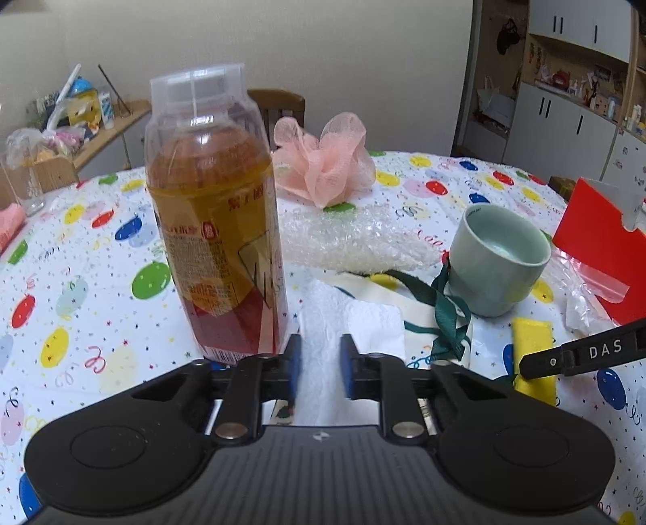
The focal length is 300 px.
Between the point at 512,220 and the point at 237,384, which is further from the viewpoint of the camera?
the point at 512,220

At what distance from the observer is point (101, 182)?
0.43m

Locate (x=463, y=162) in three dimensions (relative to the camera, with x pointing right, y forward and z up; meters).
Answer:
(0.278, 0.518, 0.208)

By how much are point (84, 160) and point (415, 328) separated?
70.6 cm

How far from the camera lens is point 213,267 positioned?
138 mm

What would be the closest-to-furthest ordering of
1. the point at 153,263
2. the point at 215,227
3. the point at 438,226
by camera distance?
the point at 215,227 → the point at 153,263 → the point at 438,226

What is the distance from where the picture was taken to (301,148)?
0.32 m

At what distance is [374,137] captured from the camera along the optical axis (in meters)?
1.16

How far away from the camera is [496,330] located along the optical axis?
22.8 centimetres

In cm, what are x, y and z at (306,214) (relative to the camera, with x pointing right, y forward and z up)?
(-1.6, 34.0, 6.2)

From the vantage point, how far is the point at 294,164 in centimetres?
32.9

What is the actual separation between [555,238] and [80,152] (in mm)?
948

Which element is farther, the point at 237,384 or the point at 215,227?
the point at 215,227

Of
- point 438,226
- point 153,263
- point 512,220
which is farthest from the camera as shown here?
point 438,226

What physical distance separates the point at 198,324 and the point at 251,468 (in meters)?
0.14

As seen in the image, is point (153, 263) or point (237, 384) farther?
point (153, 263)

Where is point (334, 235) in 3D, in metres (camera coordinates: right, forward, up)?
(0.013, 0.303, 0.033)

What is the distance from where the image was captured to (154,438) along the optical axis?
0.05m

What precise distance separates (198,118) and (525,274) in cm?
23.0

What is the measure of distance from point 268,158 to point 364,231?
19.1 cm

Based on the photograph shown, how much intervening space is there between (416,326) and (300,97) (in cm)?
93.5

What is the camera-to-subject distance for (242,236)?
13.5 cm

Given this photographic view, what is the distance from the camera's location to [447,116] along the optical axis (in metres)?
1.13
